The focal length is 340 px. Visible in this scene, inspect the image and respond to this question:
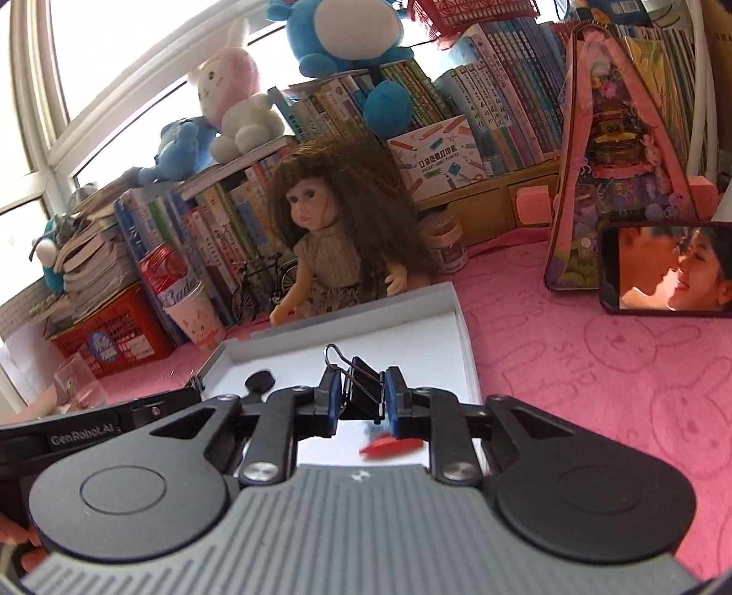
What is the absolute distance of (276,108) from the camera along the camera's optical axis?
517mm

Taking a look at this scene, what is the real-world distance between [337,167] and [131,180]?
424 millimetres

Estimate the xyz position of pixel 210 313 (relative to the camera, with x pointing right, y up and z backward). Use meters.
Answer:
(-0.244, -0.035, -0.512)

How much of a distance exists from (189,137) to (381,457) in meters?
0.552

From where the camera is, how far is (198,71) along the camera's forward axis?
548 mm

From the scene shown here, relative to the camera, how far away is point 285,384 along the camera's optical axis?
34.7cm

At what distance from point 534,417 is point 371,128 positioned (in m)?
0.457

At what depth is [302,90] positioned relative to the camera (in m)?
0.466

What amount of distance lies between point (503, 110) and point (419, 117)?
4.94 inches

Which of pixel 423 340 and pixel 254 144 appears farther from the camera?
pixel 254 144

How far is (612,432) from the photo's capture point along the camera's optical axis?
15.9 centimetres

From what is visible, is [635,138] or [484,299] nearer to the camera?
[635,138]

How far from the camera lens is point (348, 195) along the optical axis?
367 millimetres

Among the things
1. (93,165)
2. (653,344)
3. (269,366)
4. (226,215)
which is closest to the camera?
(653,344)

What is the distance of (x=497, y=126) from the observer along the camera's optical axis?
41.8 centimetres

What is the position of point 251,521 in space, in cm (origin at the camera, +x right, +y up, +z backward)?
(-1.7, -3.6, -4.2)

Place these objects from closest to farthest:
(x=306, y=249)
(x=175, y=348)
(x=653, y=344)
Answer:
(x=653, y=344) → (x=306, y=249) → (x=175, y=348)

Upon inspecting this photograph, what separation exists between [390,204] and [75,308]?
2.130 feet

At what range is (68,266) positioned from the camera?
0.491m

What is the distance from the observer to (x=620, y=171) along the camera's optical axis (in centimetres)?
22.7

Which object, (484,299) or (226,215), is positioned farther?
(226,215)

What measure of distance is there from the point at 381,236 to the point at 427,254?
2.54 inches

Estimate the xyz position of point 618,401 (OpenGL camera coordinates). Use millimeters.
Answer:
(175, -75, -175)
